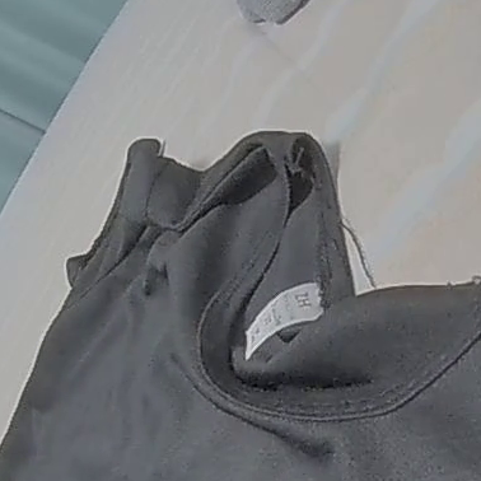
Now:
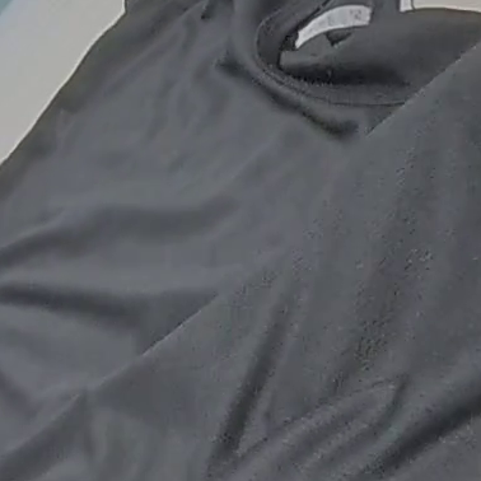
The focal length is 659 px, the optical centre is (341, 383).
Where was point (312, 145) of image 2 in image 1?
[293, 474]
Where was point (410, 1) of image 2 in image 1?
[362, 269]
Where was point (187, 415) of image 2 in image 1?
out of view
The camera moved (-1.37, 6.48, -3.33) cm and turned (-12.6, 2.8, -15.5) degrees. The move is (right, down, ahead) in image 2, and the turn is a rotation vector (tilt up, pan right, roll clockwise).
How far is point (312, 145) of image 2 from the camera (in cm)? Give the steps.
Same point in image 1: (293, 474)
Lens distortion: too large to triangulate
Depth ~ 23.0 cm
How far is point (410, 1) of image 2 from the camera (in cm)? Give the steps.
Same point in image 1: (362, 269)
Lens distortion: too large to triangulate
Depth ~ 23.1 cm
